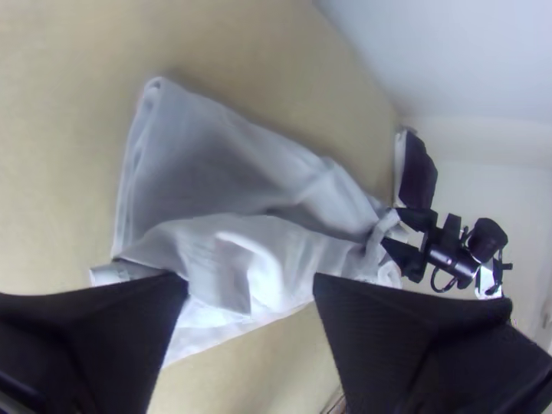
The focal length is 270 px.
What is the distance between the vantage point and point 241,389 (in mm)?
227

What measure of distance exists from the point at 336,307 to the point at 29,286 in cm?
15.0

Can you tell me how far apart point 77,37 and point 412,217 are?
0.541 metres

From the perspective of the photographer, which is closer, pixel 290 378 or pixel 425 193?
pixel 290 378

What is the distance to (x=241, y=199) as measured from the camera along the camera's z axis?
0.197 metres

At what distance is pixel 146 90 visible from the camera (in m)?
0.136

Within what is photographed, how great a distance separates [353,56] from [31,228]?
492mm

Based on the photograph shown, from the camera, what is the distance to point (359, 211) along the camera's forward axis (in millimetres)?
349

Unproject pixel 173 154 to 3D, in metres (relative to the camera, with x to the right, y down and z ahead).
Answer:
(-0.061, -0.032, 0.148)

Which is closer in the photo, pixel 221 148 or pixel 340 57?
pixel 221 148

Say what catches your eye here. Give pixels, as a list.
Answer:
- t-shirt (221, 254)

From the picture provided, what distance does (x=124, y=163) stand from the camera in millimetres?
132

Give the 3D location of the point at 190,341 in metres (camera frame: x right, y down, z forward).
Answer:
(-0.061, 0.100, 0.170)

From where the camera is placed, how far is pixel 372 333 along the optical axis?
0.069 m

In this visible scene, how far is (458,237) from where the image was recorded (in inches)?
14.03

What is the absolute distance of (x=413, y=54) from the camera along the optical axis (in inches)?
24.27

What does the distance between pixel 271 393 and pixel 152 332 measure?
0.908 feet
